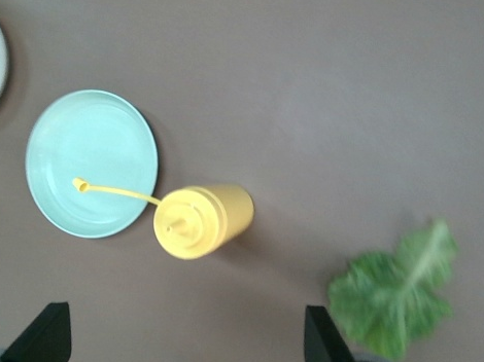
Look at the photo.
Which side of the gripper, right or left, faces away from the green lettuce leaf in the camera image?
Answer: left
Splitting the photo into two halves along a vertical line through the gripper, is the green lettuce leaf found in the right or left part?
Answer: right
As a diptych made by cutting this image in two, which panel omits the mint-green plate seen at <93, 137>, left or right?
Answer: right
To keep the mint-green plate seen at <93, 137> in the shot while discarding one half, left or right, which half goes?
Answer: right
